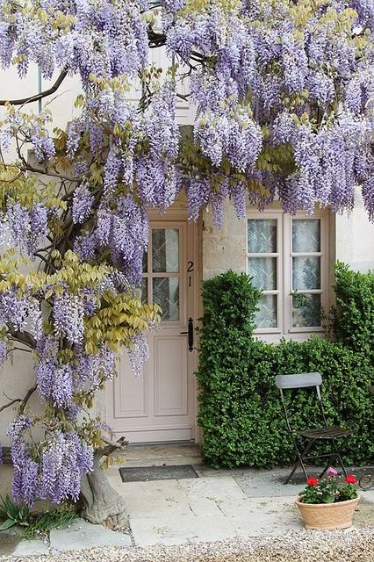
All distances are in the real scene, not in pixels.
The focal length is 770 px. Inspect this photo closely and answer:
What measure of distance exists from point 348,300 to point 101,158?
9.50 ft

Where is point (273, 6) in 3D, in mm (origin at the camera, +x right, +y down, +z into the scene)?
(619, -1962, 5492)

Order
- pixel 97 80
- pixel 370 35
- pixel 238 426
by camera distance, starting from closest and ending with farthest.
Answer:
pixel 97 80 < pixel 370 35 < pixel 238 426

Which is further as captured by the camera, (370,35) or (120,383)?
(120,383)

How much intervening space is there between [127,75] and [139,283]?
1577 mm

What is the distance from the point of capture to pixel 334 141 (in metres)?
5.50

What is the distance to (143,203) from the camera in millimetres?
5461

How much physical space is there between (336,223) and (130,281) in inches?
103

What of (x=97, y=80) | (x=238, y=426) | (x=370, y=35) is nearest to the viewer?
(x=97, y=80)

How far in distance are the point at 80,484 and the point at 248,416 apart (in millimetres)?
1928

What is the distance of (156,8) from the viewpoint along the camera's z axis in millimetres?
5762

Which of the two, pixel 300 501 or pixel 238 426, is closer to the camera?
pixel 300 501

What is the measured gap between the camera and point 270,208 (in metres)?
7.52

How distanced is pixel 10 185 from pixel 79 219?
53 cm

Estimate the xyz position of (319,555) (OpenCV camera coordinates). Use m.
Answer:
(0.89, 1.84, 5.15)

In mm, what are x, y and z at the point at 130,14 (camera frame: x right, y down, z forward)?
(-383, -1803, 5195)

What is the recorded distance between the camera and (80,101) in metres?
5.18

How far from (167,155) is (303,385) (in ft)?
8.46

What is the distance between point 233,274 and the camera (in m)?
6.98

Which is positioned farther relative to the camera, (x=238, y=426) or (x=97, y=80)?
(x=238, y=426)

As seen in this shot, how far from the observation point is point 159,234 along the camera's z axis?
7.75 m

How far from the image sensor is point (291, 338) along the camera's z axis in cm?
758

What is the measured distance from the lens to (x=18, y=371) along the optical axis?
648 cm
